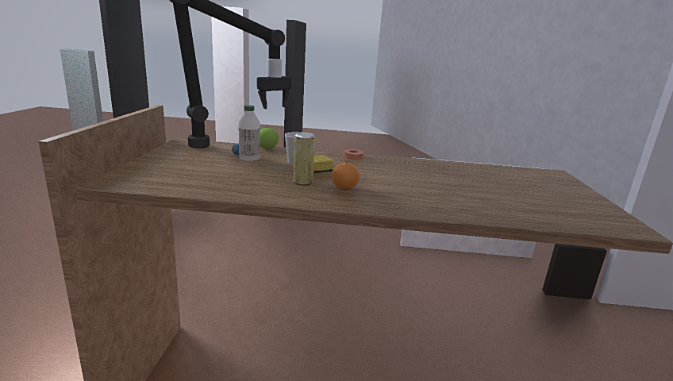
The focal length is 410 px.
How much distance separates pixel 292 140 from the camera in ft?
4.044

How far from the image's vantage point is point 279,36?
142.2 centimetres

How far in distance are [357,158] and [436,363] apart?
3.061 ft

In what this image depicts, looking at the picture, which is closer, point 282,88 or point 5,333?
point 282,88

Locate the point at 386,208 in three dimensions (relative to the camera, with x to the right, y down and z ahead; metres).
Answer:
(0.121, 0.043, 0.987)

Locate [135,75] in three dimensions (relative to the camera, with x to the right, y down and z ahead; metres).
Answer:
(-1.154, -0.662, 2.362)

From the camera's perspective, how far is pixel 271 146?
4.587 feet

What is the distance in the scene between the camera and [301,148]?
105.9 centimetres

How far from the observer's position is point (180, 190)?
3.297ft

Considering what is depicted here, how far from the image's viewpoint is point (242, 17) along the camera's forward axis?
4.390 feet

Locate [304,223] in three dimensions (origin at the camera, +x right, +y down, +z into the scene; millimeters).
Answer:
(-222, 228, 2850)

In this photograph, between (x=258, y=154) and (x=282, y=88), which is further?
(x=282, y=88)

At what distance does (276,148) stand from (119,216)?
0.534 meters

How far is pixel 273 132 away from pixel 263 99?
155mm

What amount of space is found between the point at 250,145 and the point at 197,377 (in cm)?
91.1

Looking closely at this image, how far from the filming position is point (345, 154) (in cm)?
137.5

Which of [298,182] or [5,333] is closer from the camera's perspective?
[298,182]

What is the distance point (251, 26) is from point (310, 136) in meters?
0.549

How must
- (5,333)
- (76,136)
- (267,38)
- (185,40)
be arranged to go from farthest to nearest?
(5,333) → (267,38) → (185,40) → (76,136)

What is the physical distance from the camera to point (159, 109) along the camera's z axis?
4.681 feet

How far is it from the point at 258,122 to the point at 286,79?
1.039 feet

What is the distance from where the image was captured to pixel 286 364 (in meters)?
1.620

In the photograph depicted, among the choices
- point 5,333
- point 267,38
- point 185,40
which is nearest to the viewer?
point 185,40
